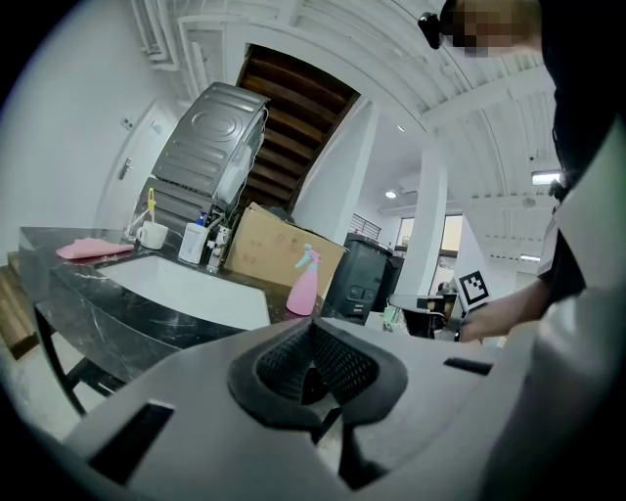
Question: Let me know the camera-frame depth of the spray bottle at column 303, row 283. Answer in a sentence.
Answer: From the viewpoint of this photo, the spray bottle at column 303, row 283 is 43.2 cm away.

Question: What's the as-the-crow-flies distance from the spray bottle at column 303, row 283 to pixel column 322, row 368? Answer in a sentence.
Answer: distance from the spray bottle at column 303, row 283 to pixel column 322, row 368 is roughly 34.8 cm

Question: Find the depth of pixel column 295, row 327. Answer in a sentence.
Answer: From the viewpoint of this photo, pixel column 295, row 327 is 9.4 cm away.

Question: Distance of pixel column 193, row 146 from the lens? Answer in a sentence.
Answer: In this image, the depth of pixel column 193, row 146 is roughly 64.9 cm.

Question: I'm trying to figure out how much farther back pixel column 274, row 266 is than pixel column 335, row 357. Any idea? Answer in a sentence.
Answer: Relative to the camera, pixel column 274, row 266 is deeper than pixel column 335, row 357 by 59.0 cm.

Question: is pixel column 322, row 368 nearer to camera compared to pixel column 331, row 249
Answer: Yes

